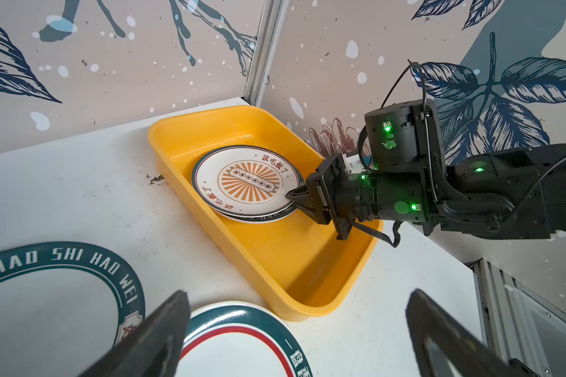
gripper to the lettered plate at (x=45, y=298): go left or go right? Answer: left
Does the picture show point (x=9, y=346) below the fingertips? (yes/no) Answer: yes
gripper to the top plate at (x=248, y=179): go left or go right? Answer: left
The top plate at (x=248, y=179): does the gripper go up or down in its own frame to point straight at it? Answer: down
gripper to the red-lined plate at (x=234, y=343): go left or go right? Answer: left
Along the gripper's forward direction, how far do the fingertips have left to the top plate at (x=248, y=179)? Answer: around 29.3 cm
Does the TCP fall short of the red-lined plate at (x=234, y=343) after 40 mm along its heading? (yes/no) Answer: yes
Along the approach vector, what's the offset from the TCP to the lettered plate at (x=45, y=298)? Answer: around 8.3 cm
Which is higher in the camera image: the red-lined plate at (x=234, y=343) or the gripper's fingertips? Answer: the gripper's fingertips
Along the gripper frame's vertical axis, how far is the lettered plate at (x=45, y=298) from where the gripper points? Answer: down by 11.1 cm
